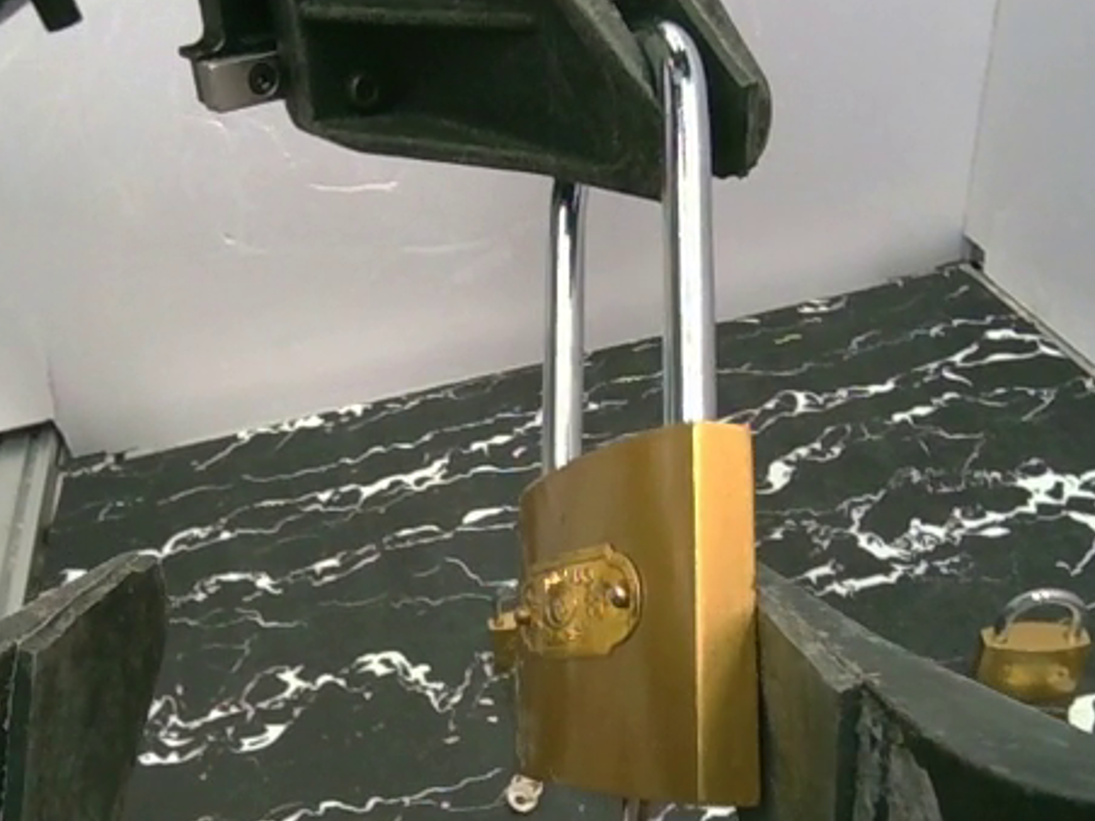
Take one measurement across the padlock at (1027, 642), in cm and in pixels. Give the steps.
Actual span ≈ 4.7 cm
Endpoints: (982, 631), (1085, 657)
Apparent span = √((1085 − 982)² + (657 − 631)²) = 106 px
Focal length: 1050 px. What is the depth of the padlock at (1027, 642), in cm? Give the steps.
Distance = focal length × actual span / apparent span = 1050 × 4.7 / 106 = 46.6 cm
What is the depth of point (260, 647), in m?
0.603
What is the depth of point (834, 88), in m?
0.762
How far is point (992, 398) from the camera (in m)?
0.694
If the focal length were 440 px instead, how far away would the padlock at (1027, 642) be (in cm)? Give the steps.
Distance = focal length × actual span / apparent span = 440 × 4.7 / 106 = 19.5 cm
